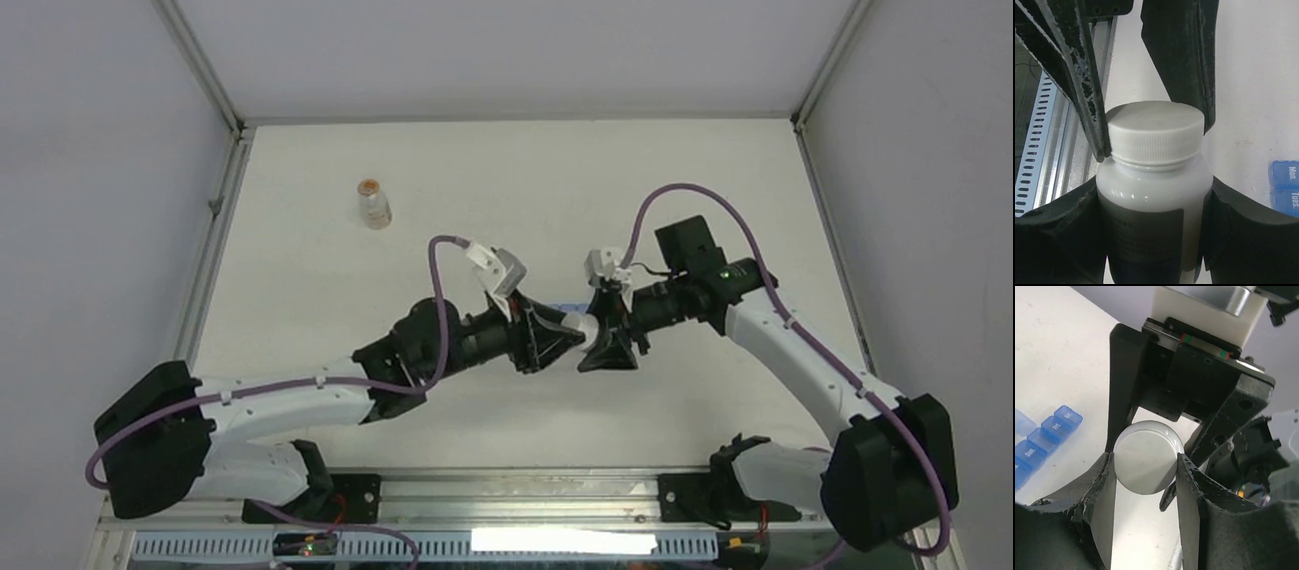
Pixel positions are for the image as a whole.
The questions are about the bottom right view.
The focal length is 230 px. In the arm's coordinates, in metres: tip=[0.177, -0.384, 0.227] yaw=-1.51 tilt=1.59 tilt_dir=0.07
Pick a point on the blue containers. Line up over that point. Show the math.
Blue containers: pixel (1029, 454)
Going straight down, the gripper lands at: (1147, 458)
Offset right in the picture ≈ -0.092 m
Offset up in the picture ≈ 0.086 m
Picture right, in the arm's axes = (cos(yaw), sin(yaw)) = (cos(-1.51), sin(-1.51)) = (0.061, -0.998)
Picture up, in the arm's axes = (-sin(yaw), cos(yaw)) = (0.998, 0.061)
Move = offset right * picture right + offset up * picture up = -0.092 * (0.061, -0.998) + 0.086 * (0.998, 0.061) = (0.080, 0.097) m
New position = tip + move = (0.177, -0.384) + (0.080, 0.097) = (0.257, -0.287) m
Distance to move = sqrt(0.080^2 + 0.097^2) = 0.126 m
Lined up before moving (within 0.02 m)? 0.126 >= 0.02, so no
